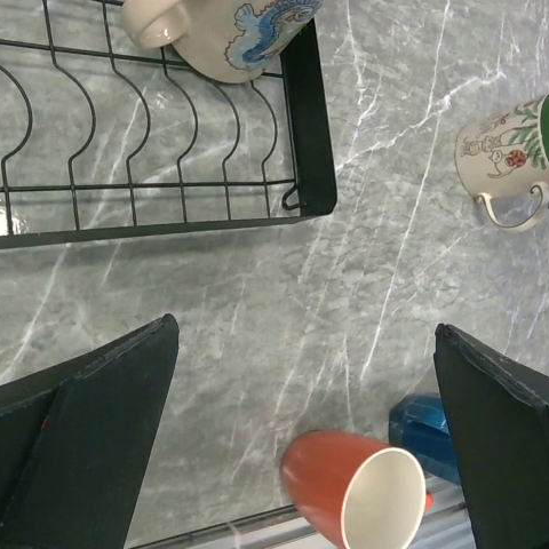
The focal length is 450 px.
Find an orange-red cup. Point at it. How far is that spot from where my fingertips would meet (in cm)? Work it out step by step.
Where the fingertips would meet: pixel (305, 330), depth ≈ 14.9 cm
Orange-red cup: pixel (384, 486), depth ≈ 36.4 cm
Ahead = object depth − fingertip depth = 36.4 − 14.9 = 21.5 cm
Right of the fingertips ≈ 5.6 cm
Down from the fingertips ≈ 15.4 cm
Straight-line distance = √(ahead² + right² + down²) = √(21.5² + 5.6² + 15.4²) = 27.0 cm
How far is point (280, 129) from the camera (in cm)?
40.4
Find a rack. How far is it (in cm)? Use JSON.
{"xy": [94, 137], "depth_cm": 31.3}
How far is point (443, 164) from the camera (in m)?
0.537
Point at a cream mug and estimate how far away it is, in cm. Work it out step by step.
Position in the image: (528, 149)
Edges: (506, 113), (545, 208)
Apparent span = √((545 − 506)² + (208 − 113)²) = 103 px
Physical span ≈ 11.6 cm
Depth = focal length × physical span / apparent span = 450 × 11.6 / 103 = 50.7 cm
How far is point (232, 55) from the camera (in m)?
0.313
